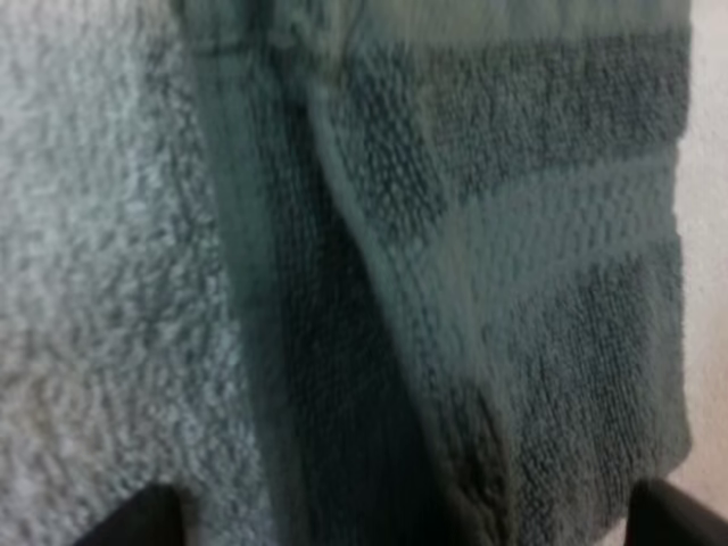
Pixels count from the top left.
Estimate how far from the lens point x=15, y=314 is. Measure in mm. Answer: 93 millimetres.
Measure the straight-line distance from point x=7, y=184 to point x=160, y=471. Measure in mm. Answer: 51 millimetres.
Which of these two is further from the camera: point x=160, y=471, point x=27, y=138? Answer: Point x=160, y=471.
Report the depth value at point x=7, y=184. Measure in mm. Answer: 90 millimetres.
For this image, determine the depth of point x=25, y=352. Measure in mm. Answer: 95 millimetres.
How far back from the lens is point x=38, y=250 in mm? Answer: 95 millimetres.
